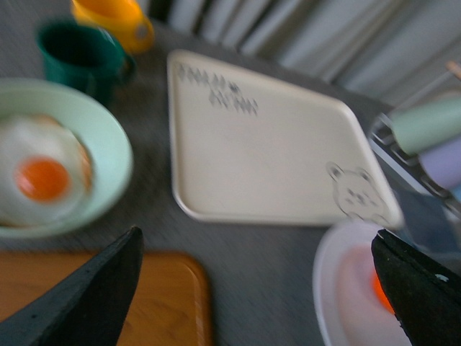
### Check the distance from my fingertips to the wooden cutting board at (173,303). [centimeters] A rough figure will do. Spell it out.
Seventeen centimetres.

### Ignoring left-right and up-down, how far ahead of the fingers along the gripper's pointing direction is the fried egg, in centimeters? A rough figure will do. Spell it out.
Fifteen centimetres.

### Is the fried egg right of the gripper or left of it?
Left.

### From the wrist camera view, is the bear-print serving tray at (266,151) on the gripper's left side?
No.

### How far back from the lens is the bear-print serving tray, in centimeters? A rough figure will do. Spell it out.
Forty-one centimetres.

